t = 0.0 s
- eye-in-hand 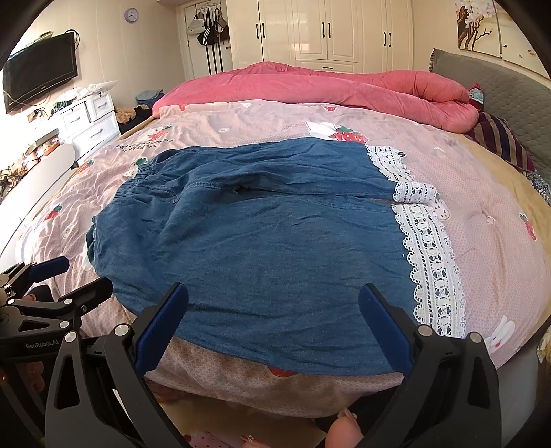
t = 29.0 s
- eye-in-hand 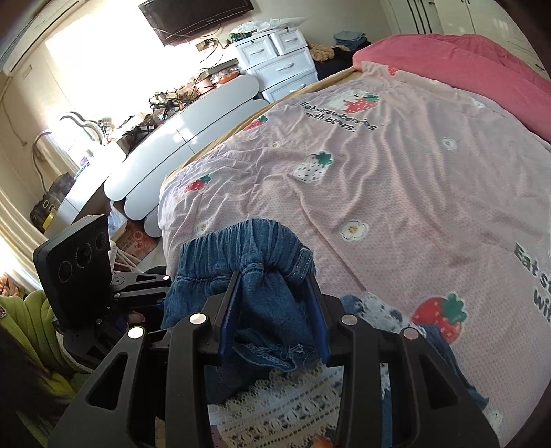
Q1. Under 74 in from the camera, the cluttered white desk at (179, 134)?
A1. Yep

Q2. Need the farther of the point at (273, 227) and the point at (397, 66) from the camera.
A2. The point at (397, 66)

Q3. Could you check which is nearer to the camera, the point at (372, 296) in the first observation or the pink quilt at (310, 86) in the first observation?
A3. The point at (372, 296) in the first observation

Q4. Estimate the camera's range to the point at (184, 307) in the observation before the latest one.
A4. Approx. 3.9 in

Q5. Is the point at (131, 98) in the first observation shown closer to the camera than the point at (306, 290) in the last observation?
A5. Nope

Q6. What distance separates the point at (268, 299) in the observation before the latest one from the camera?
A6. Approx. 7.0 in

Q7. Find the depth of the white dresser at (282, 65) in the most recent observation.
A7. Approx. 45.9 in

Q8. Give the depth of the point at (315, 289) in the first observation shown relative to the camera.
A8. Approx. 7.1 in

